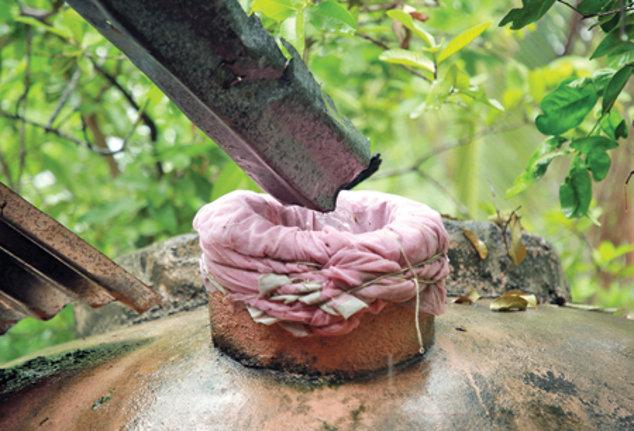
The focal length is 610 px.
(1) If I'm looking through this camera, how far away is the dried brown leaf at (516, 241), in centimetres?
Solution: 109.0
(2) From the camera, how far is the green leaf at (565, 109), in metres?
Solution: 0.761
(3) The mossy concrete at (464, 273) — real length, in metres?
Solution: 0.877
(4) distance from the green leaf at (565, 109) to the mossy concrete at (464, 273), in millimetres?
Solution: 420
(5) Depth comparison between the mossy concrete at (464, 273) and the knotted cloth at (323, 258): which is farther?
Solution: mossy concrete
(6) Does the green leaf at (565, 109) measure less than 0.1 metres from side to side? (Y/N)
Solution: Y
